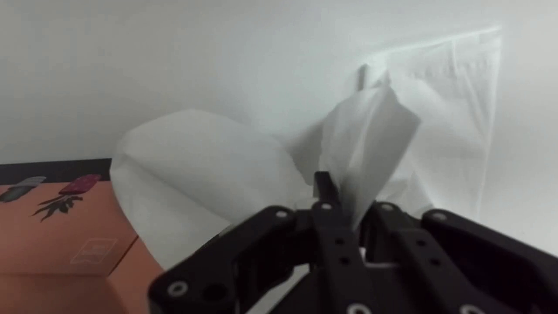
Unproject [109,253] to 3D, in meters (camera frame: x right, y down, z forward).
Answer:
(-0.089, 0.050, 0.167)

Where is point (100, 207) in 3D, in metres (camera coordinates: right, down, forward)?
(-0.115, 0.031, 0.205)

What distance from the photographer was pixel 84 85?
0.245m

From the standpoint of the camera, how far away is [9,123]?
27.1 centimetres

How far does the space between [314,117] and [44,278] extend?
187mm

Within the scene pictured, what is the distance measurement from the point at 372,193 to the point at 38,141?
0.288 meters

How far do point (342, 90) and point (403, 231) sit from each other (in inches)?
5.56

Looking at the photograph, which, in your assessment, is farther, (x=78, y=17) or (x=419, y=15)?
(x=78, y=17)

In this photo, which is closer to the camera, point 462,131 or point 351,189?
point 351,189

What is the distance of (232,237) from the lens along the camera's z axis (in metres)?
0.106

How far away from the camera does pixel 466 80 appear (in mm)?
212

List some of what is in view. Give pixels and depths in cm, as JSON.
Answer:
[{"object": "orange tissue box", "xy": [35, 244], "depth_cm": 18.1}]

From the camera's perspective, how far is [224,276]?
89 mm

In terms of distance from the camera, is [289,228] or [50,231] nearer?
[289,228]

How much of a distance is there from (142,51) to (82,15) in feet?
0.144

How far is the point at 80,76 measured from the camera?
242mm

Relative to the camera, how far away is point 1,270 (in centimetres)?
16.7

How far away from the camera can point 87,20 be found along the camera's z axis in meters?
0.220
